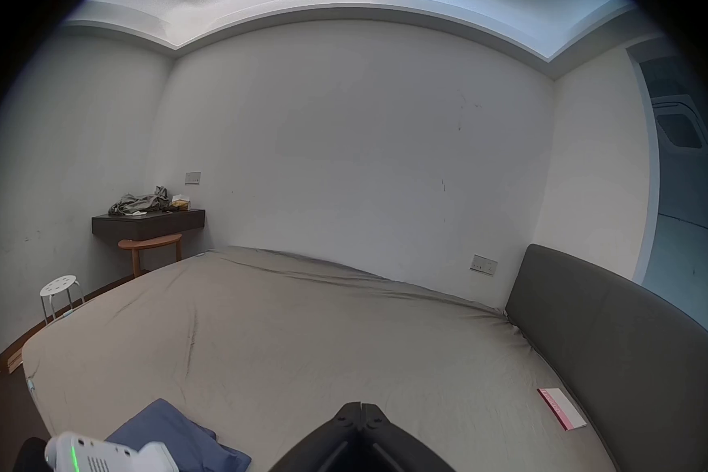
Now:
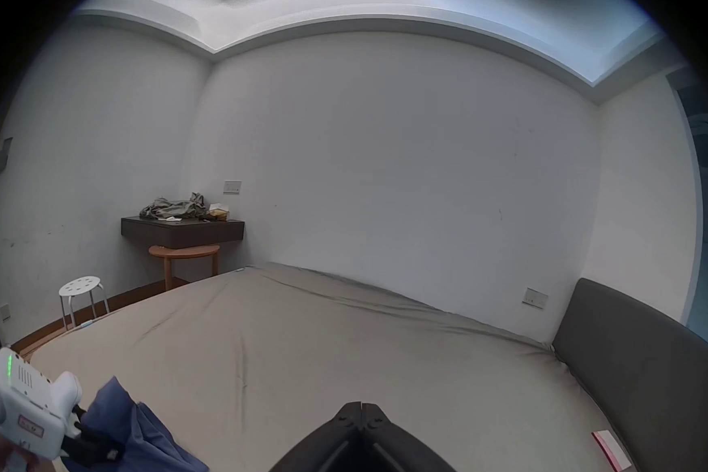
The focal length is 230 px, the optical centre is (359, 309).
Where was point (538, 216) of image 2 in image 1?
[482, 186]
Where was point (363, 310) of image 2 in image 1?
[309, 281]
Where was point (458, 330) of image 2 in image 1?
[402, 296]
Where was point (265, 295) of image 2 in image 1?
[220, 274]
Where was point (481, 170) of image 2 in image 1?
[423, 145]
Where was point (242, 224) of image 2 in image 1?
[203, 212]
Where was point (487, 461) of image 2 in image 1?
[403, 405]
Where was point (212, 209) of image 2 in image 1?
[174, 200]
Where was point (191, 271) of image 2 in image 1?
[157, 259]
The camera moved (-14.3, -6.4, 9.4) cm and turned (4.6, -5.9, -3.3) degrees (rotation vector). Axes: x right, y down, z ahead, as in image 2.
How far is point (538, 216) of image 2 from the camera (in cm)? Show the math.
Same point in image 1: (482, 186)
Lens distortion: too large to triangulate
Depth ≈ 100.6 cm
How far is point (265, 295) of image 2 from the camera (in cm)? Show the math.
Same point in image 1: (220, 274)
Lens distortion: too large to triangulate
Depth ≈ 95.8 cm
